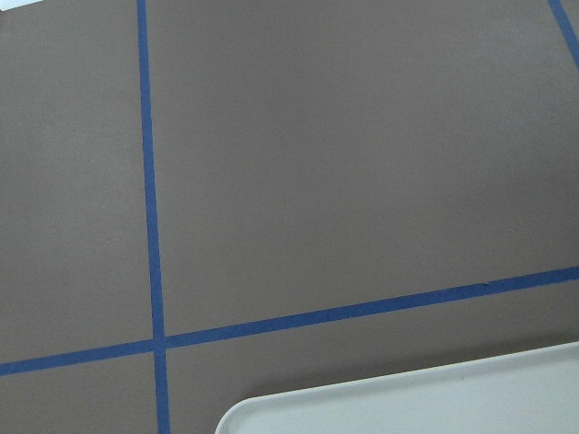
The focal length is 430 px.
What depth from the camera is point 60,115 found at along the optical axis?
17.17 inches

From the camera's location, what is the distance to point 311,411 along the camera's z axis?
32.0 centimetres

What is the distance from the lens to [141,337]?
1.173 ft

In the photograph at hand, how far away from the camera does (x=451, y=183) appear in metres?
0.359

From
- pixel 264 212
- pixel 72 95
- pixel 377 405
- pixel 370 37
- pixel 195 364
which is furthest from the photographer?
pixel 72 95

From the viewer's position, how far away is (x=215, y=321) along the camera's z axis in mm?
353

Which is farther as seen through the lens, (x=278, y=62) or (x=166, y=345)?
(x=278, y=62)

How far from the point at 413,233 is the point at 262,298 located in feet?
0.444

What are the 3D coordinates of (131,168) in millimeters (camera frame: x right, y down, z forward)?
(-150, -46, 406)

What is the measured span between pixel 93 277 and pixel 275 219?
17.0 cm

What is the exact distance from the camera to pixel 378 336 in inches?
13.05

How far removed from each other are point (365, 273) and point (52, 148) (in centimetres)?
32.9

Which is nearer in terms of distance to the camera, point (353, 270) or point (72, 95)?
point (353, 270)

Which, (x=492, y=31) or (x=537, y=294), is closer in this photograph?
(x=537, y=294)

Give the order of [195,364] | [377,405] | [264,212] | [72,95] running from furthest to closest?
1. [72,95]
2. [264,212]
3. [195,364]
4. [377,405]

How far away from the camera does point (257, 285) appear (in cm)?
35.7

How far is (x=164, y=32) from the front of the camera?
0.449 meters

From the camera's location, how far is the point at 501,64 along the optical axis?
1.262 feet

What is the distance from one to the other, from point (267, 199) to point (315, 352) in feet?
0.442

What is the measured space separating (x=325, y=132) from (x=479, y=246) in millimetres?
163

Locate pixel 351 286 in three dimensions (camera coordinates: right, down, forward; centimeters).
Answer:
(5.0, 5.6, 34.6)

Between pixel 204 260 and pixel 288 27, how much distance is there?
0.808ft

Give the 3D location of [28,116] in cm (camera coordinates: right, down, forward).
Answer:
(-27.0, -10.4, 44.2)
